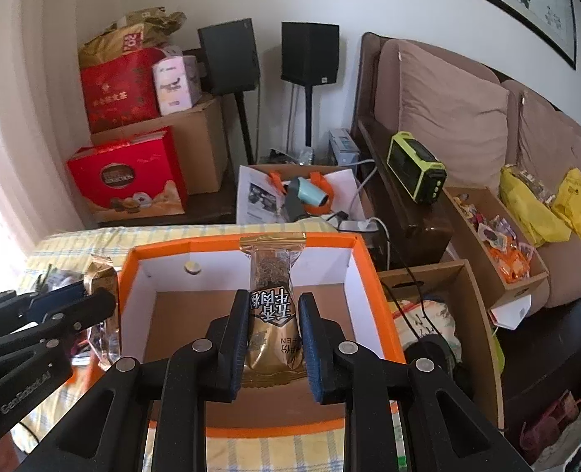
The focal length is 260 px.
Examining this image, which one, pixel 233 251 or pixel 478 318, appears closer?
pixel 233 251

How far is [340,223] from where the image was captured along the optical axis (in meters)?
0.668

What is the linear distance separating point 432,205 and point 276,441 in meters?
0.469

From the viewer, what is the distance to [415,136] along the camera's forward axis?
2.188ft

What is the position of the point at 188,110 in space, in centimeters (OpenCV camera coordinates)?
(-26.7, -33.6, 58.2)

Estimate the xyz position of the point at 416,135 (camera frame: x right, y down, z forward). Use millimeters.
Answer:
(388, -300, 665)

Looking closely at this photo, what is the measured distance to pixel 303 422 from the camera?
7.21 inches

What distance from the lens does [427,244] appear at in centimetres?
41.3

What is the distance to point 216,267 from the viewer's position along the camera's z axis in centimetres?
27.2

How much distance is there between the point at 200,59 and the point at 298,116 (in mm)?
447

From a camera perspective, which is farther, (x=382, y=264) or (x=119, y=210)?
(x=119, y=210)

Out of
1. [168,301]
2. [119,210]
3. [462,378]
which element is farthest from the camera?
[119,210]

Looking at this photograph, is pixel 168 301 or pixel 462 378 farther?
pixel 462 378

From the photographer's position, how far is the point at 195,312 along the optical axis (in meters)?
0.266

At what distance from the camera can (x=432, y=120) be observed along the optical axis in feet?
2.093

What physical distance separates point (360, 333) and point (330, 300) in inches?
2.28

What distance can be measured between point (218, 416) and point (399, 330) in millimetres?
336

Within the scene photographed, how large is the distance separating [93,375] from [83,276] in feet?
0.749

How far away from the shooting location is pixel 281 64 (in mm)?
799

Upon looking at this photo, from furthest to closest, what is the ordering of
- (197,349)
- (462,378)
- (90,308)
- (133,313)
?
1. (462,378)
2. (133,313)
3. (90,308)
4. (197,349)

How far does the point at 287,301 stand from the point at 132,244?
0.334m

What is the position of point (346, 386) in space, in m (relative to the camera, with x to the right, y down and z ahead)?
(0.017, 0.044, 0.064)

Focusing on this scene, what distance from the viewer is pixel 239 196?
63.0cm
